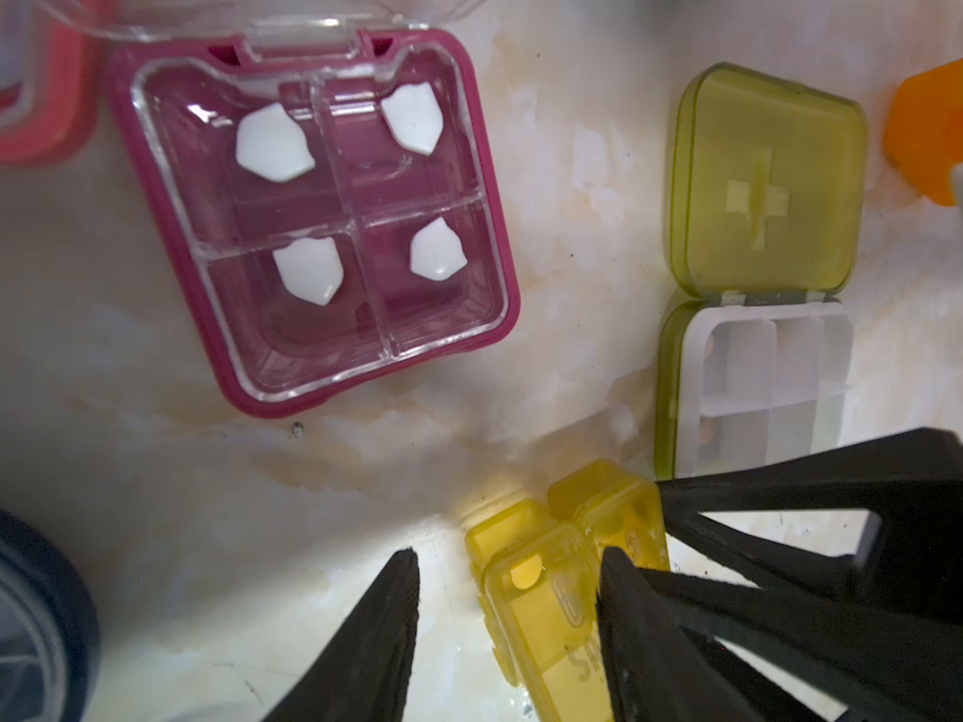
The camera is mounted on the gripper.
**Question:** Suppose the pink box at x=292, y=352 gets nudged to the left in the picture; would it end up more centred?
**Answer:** No.

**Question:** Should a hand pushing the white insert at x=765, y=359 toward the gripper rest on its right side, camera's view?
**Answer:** Yes.

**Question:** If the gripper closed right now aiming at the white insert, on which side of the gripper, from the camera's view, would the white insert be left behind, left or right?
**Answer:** Right.

